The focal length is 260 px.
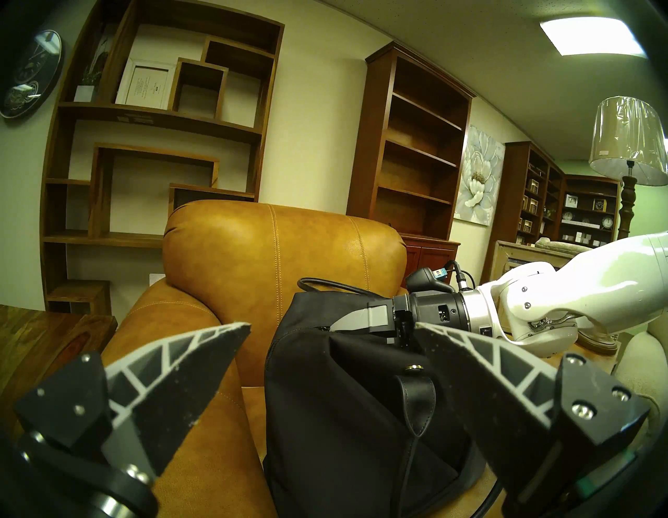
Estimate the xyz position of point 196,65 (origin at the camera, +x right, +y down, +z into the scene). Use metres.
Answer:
(-0.686, -0.966, 1.100)

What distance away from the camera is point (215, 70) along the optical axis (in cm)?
116.1

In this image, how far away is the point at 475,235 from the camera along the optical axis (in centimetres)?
297.1

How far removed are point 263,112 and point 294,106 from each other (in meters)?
0.389

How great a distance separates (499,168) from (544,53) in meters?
1.555

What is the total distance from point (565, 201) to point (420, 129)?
3192 millimetres

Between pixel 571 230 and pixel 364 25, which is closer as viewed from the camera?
pixel 364 25

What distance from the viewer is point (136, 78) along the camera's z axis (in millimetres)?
1163

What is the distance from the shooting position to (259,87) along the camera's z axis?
5.006ft

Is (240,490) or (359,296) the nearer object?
(240,490)

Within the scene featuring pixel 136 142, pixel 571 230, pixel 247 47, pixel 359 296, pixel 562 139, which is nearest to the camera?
pixel 359 296

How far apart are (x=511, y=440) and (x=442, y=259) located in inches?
85.96

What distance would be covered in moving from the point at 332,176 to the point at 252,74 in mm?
859

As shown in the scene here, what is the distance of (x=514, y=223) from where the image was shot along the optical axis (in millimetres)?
2853

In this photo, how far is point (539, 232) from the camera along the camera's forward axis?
10.678 feet

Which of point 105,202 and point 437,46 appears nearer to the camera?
point 105,202

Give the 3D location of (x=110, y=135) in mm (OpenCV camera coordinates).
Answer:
(-1266, -694, 1200)

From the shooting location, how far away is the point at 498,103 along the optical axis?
2.546 m

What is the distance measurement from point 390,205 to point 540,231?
2895 mm

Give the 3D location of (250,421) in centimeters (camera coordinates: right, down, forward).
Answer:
(-15.7, 31.5, 45.2)

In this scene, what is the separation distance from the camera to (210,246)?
63.9 cm

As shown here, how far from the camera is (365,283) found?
0.795 m

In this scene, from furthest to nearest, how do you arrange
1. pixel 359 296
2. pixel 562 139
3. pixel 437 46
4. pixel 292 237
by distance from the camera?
pixel 562 139 > pixel 437 46 > pixel 292 237 > pixel 359 296
